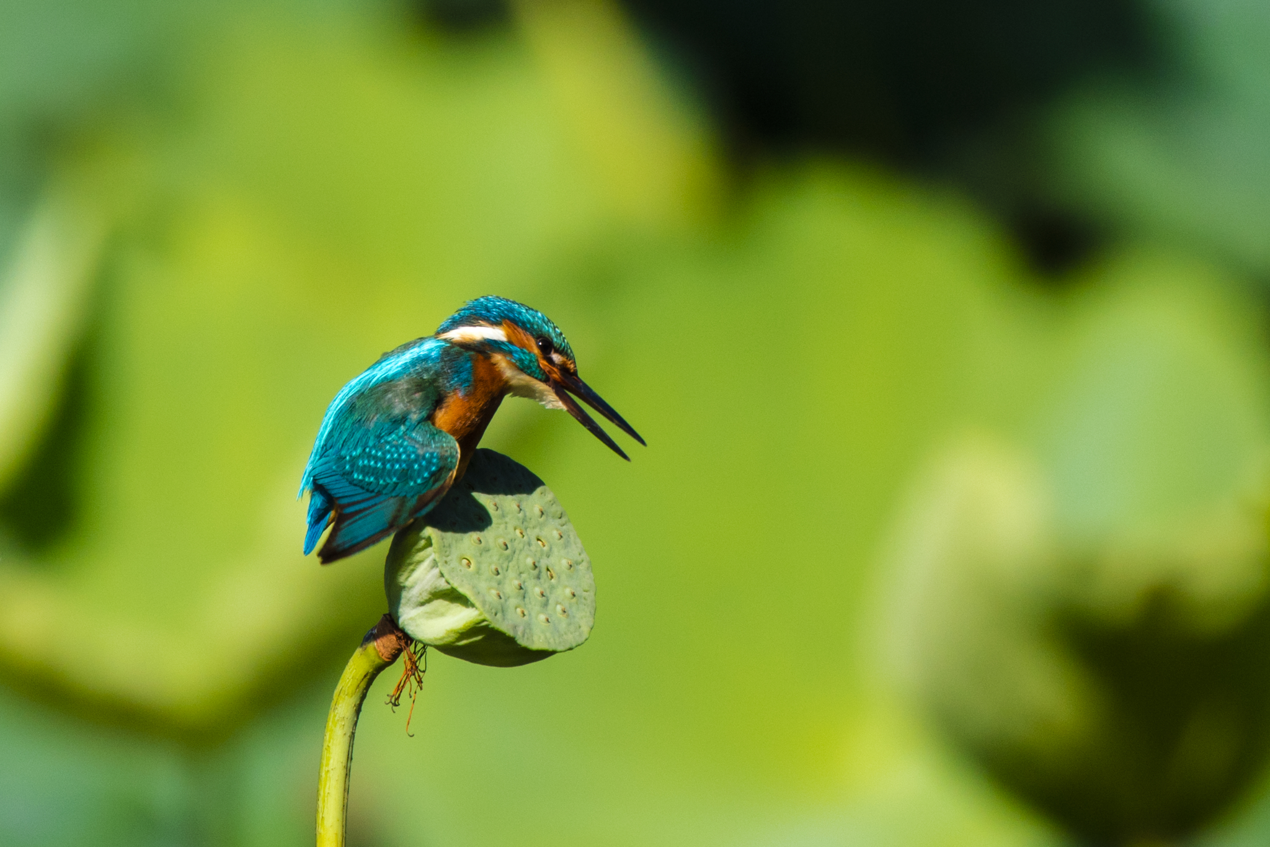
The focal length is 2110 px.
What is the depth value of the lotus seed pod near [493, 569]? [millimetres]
approximately 719mm
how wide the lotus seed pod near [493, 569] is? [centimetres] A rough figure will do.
approximately 7cm
